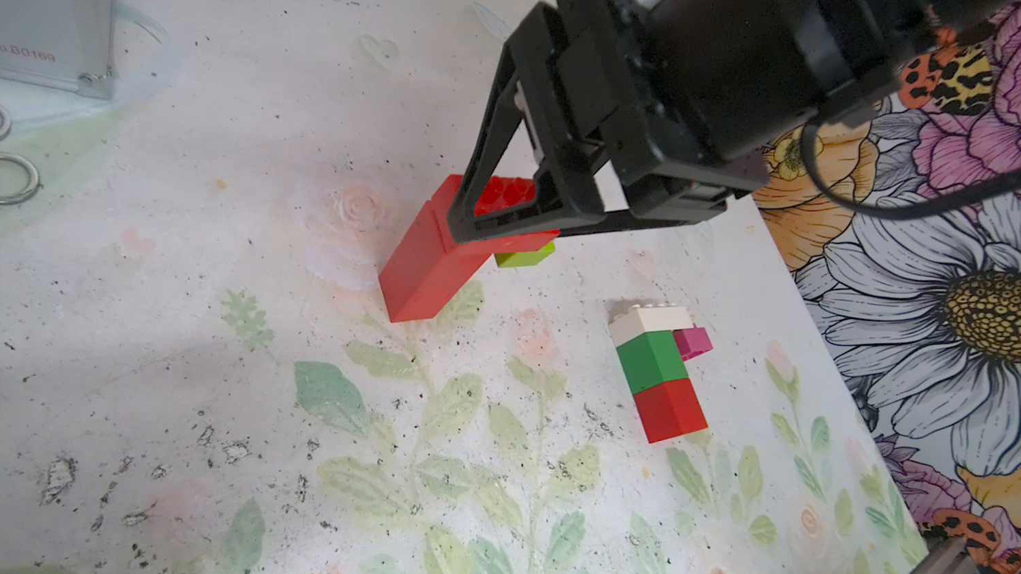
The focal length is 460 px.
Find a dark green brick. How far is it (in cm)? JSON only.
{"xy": [648, 355], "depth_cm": 36.2}
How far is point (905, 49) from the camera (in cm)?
12.1
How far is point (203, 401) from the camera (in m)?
0.231
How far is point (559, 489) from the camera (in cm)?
30.9
